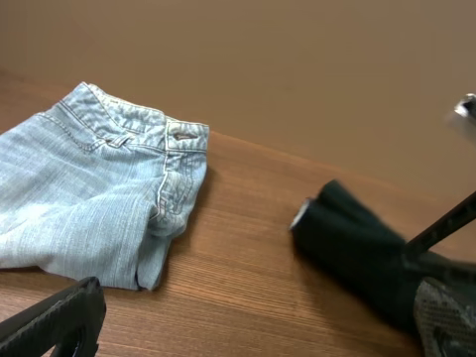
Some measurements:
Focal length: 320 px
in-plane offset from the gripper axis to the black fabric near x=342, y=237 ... Right 7.8 cm; down 11.6 cm
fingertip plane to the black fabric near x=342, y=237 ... 18.6 cm
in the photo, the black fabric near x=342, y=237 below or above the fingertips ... Above
